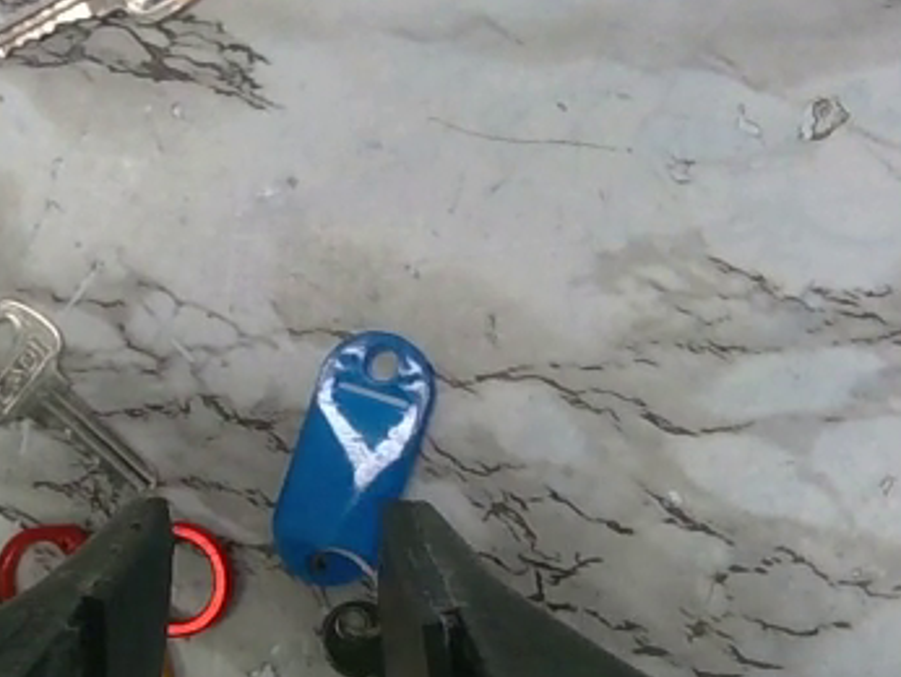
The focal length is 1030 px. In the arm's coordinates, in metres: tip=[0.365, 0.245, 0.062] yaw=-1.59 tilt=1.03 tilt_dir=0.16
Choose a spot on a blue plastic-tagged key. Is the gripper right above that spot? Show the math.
Blue plastic-tagged key: pixel (376, 389)
Going straight down, the gripper lands at: (346, 517)
Gap right in the image ~ 0.006 m
Gap up in the image ~ 0.024 m
Image right, in the arm's axes = (cos(yaw), sin(yaw)) = (cos(-1.59), sin(-1.59)) = (-0.019, -1.000)
Image up, in the arm's axes = (-sin(yaw), cos(yaw)) = (1.000, -0.019)
Move = gap right * image right + gap up * image up = 0.006 * (-0.019, -1.000) + 0.024 * (1.000, -0.019) = (0.024, -0.006) m
Goal = tip + move = (0.365, 0.245) + (0.024, -0.006) = (0.389, 0.239) m
Distance to move = sqrt(0.024**2 + (-0.006)**2) = 0.025 m
Lined up (within 0.02 m)? 0.025 >= 0.02, so no
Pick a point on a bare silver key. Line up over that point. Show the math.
Bare silver key: pixel (22, 386)
Going straight down, the gripper lands at: (346, 517)
Gap right in the image ~ -0.071 m
Gap up in the image ~ 0.028 m
Image right, in the arm's axes = (cos(yaw), sin(yaw)) = (cos(-1.59), sin(-1.59)) = (-0.019, -1.000)
Image up, in the arm's axes = (-sin(yaw), cos(yaw)) = (1.000, -0.019)
Move = gap right * image right + gap up * image up = -0.071 * (-0.019, -1.000) + 0.028 * (1.000, -0.019) = (0.029, 0.070) m
Goal = tip + move = (0.365, 0.245) + (0.029, 0.070) = (0.394, 0.315) m
Distance to move = sqrt(0.029**2 + 0.070**2) = 0.076 m
Lined up before moving (within 0.02 m)? 0.076 >= 0.02, so no
